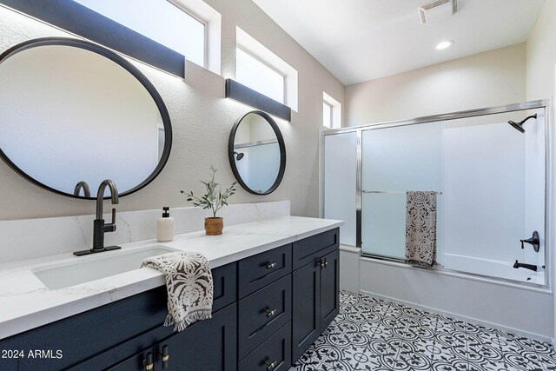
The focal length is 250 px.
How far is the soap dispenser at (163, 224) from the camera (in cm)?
133.1
